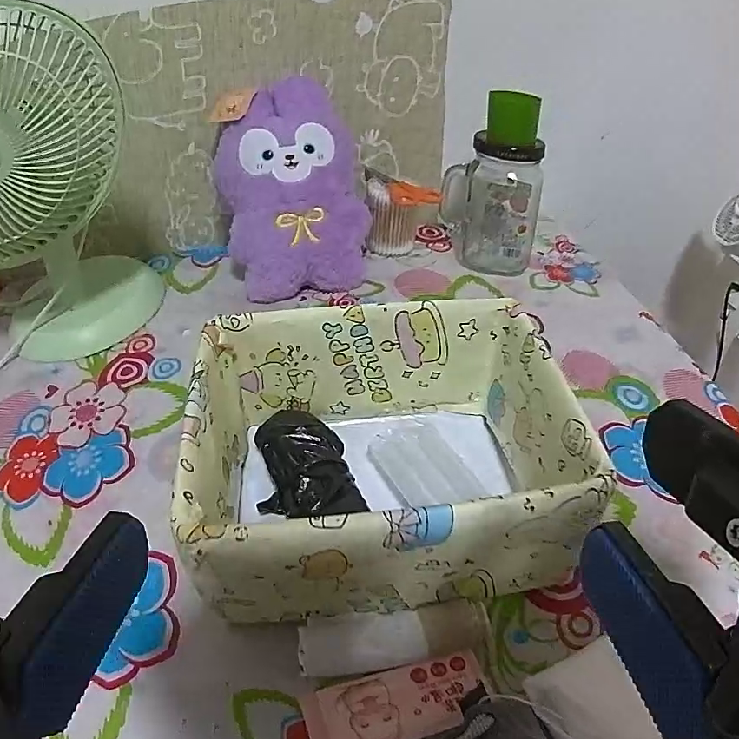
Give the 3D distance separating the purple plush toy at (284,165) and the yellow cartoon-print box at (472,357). 261 mm
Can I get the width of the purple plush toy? 127 mm
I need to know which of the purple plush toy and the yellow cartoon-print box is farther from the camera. the purple plush toy
